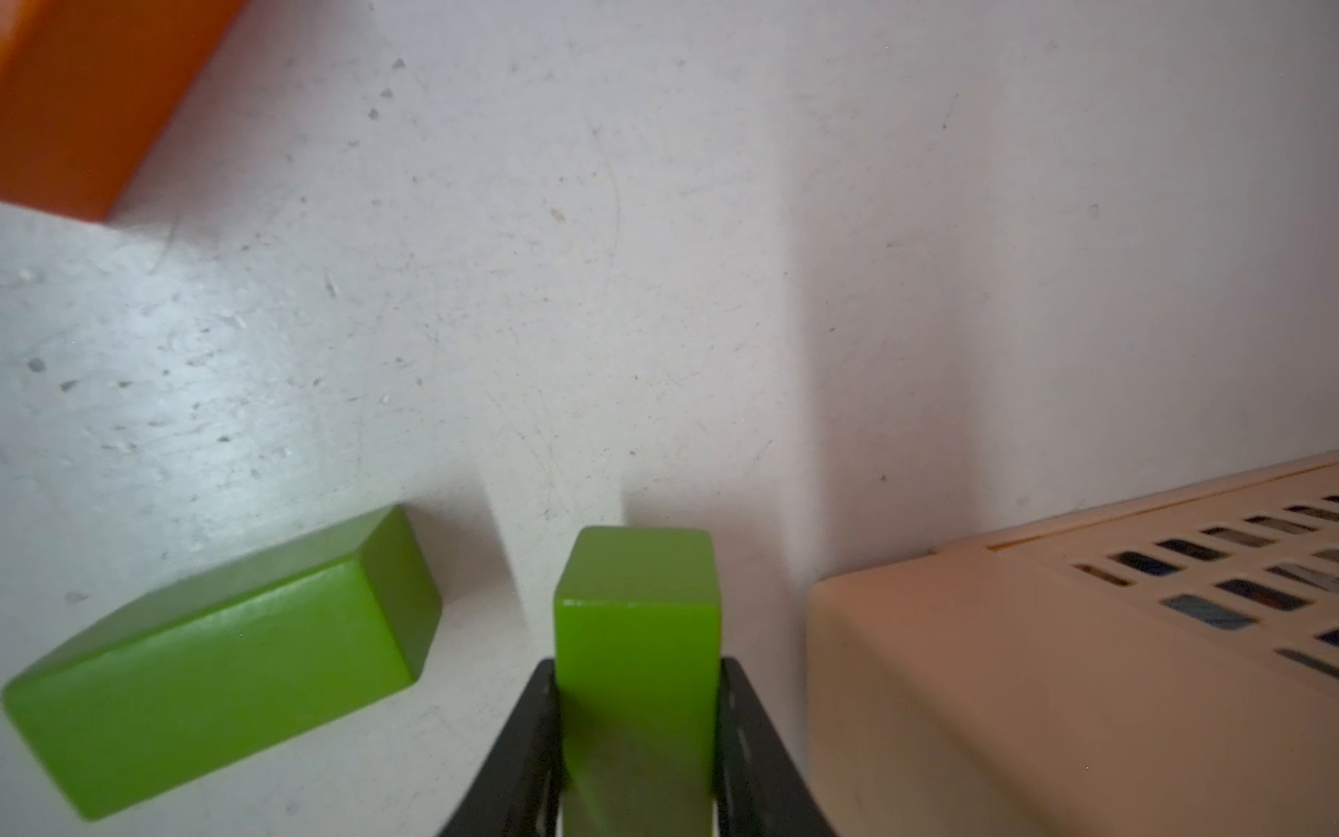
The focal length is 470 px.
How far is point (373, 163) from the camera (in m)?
0.10
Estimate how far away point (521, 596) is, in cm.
12.8
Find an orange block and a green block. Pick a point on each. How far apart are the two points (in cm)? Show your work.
Orange block: pixel (100, 62), depth ≈ 7.6 cm
Green block: pixel (639, 594), depth ≈ 8.3 cm
Offset across the image ≈ 12.0 cm
Depth offset = 8.3 - 7.6 = 0.7 cm
Straight-line distance = sqrt(offset across the image^2 + depth offset^2) = sqrt(12.0^2 + 0.7^2) = 12.0 cm
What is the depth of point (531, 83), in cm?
10.8
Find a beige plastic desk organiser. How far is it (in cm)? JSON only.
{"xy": [1081, 675], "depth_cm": 9.7}
